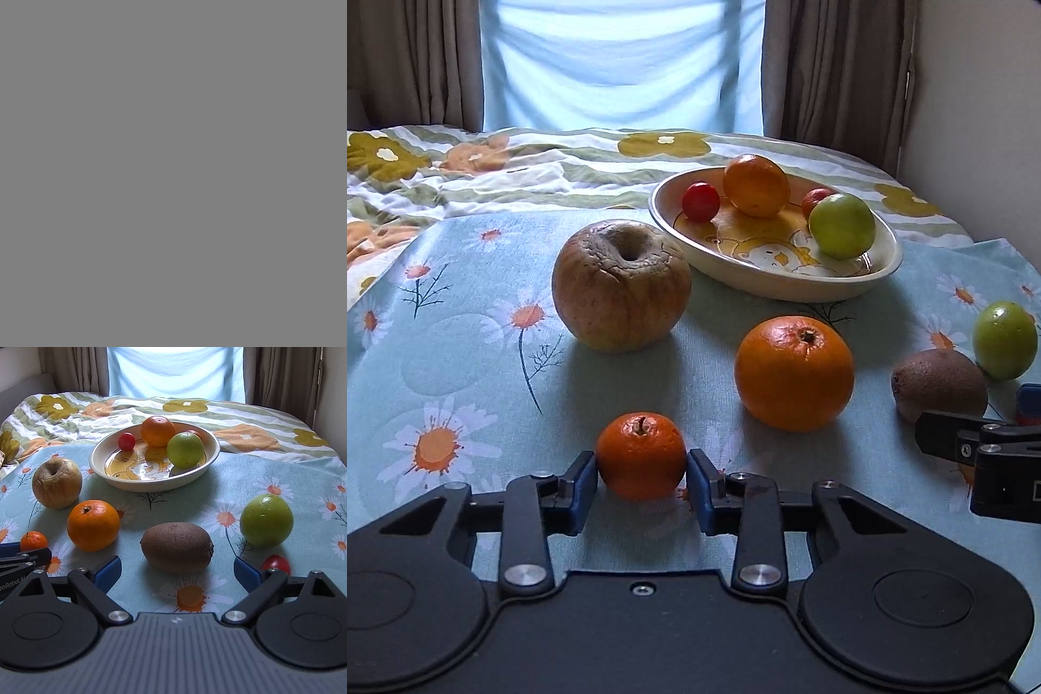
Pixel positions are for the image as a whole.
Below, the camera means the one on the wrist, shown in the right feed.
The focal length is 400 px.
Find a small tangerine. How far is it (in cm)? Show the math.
Pixel: (641, 454)
Edge pixels: (629, 413), (654, 500)
Apparent span = sqrt((654 - 629)^2 + (500 - 413)^2) = 91 px
Physical span: about 3.4 cm
Distance from the camera = focal length * physical span / apparent span = 400 * 3.4 / 91 = 14.9 cm
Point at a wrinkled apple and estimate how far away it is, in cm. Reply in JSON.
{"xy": [621, 285], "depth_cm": 17.7}
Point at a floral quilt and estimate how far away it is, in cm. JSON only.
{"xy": [542, 159], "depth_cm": 94.3}
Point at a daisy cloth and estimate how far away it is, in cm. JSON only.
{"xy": [462, 374], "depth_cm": 21.1}
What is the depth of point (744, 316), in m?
0.240
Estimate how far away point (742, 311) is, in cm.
24.3
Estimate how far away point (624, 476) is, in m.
0.140
